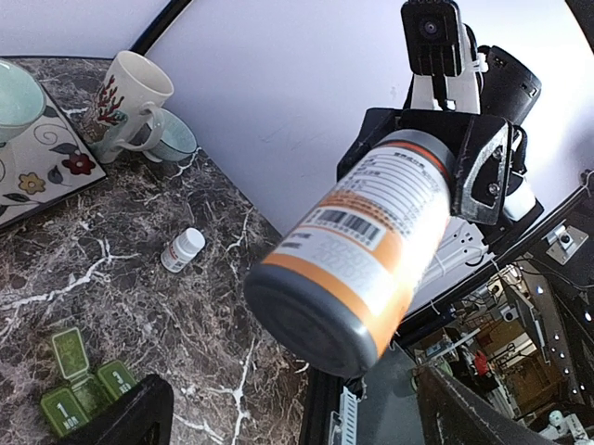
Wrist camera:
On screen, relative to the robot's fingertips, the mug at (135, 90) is higher.
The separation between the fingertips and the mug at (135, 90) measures 36.0 centimetres.
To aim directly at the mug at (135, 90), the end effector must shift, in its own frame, up.
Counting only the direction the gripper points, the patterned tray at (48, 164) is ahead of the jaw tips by 23.7 centimetres.
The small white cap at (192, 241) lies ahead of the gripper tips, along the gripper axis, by 26.2 centimetres.
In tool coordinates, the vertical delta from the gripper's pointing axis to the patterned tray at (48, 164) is 3.0 centimetres up.
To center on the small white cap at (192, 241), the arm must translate left.
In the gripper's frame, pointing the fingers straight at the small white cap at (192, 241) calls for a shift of 11.8 centimetres left and 8.0 centimetres down.
